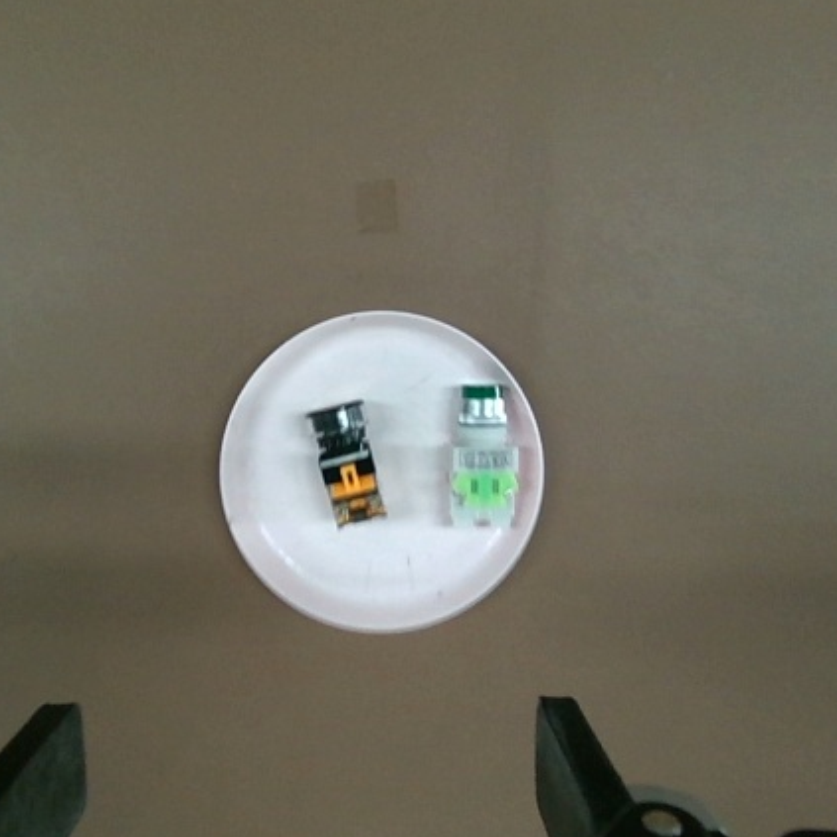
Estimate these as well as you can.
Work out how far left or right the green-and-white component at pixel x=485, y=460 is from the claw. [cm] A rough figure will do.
Close to 8 centimetres right.
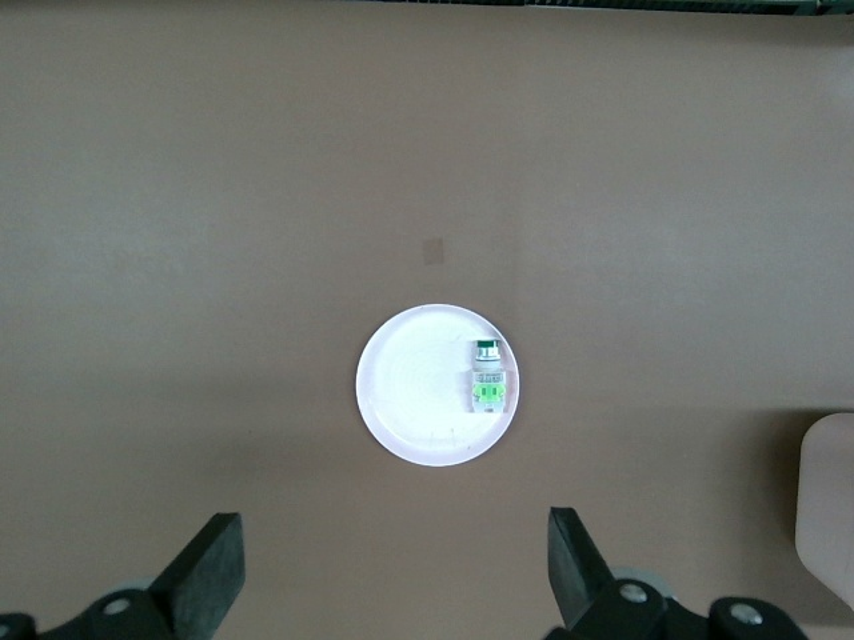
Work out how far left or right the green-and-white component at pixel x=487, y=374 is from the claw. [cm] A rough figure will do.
Close to 7 centimetres right.
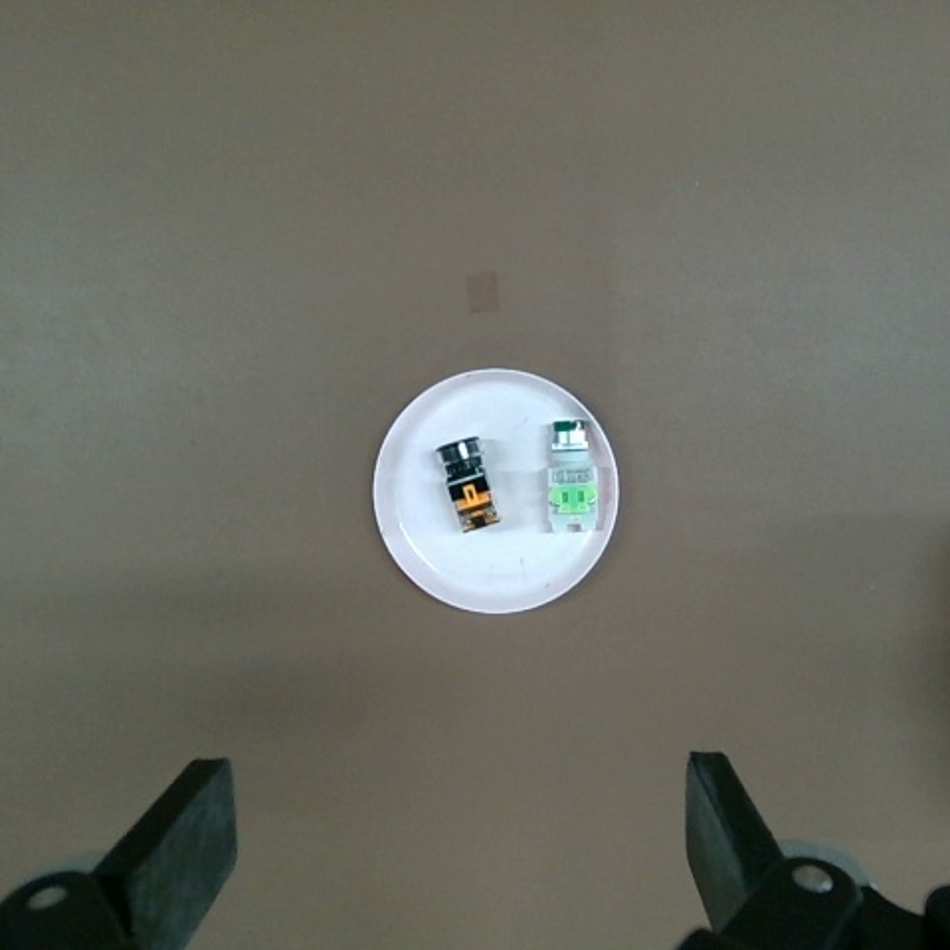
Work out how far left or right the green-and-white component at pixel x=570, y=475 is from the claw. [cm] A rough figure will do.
Close to 5 centimetres right.
